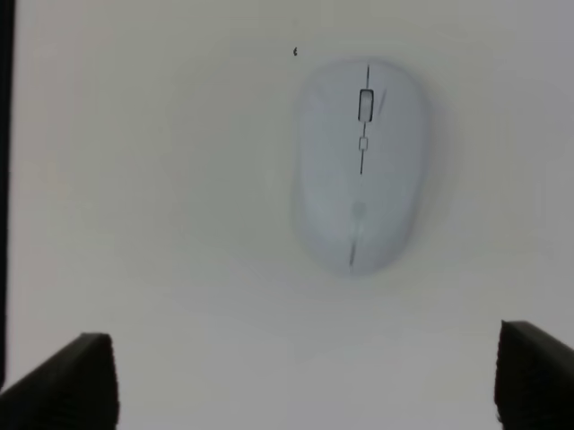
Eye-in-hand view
The along-axis distance from the fingertips to the mouse at x=359, y=161 works out to 16.5 centimeters.
Taken left-right from the claw, the mouse at x=359, y=161 is located 3.8 centimeters to the right.
